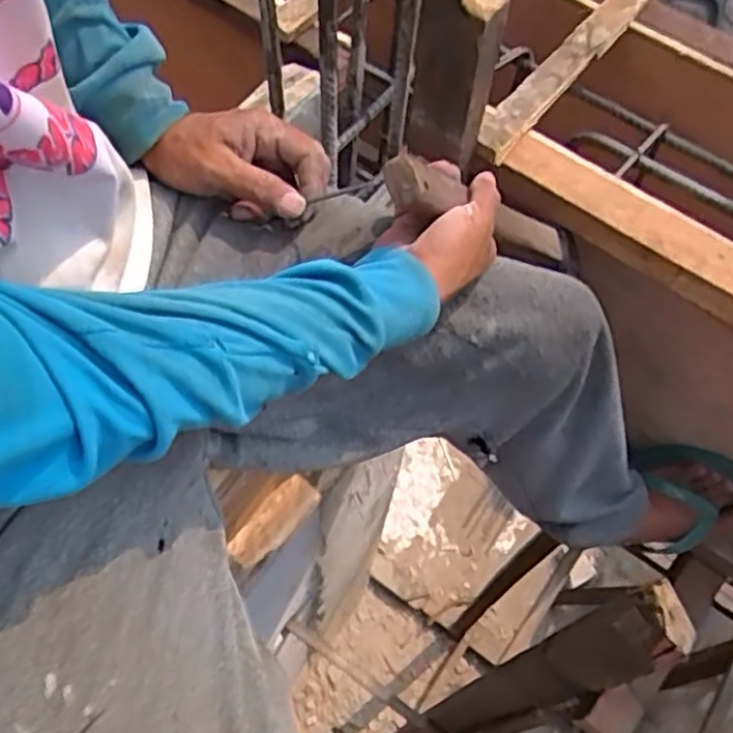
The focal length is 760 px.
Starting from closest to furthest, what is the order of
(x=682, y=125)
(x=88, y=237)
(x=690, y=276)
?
(x=88, y=237) → (x=690, y=276) → (x=682, y=125)

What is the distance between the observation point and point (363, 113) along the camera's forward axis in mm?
799

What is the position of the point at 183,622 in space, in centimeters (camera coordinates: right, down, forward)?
(-11.1, 15.5, 45.6)

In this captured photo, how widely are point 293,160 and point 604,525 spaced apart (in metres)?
0.542

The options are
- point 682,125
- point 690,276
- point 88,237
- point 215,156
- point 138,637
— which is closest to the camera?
point 88,237

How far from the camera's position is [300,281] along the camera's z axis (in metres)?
0.451

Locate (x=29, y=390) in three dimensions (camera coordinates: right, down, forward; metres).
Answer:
(-0.140, 0.010, 0.315)

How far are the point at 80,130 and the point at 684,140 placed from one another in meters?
0.691

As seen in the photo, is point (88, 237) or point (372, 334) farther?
point (372, 334)

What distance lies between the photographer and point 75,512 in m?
0.438

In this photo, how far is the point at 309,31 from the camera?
0.815 metres

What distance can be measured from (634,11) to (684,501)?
0.549m

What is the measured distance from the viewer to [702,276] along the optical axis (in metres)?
0.683

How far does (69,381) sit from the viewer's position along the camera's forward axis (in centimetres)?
33.3

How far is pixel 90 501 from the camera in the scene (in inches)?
17.49

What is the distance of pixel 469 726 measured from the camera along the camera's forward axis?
5.059 ft

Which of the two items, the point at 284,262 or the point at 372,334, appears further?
the point at 284,262

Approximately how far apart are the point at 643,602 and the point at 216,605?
1.330 ft

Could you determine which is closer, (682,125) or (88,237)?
(88,237)

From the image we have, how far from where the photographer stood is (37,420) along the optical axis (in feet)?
1.044

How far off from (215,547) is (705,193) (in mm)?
611

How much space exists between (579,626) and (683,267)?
0.432 meters

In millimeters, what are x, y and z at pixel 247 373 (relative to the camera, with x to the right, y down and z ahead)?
(-63, 4, 403)
